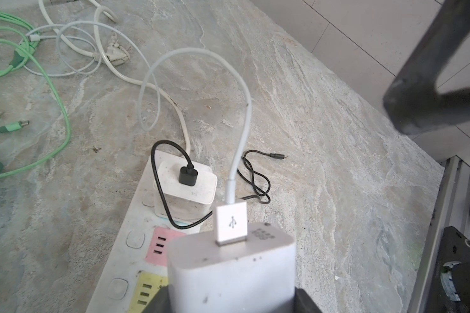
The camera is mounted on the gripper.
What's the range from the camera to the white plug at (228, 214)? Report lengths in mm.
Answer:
80
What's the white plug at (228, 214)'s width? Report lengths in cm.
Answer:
1.3
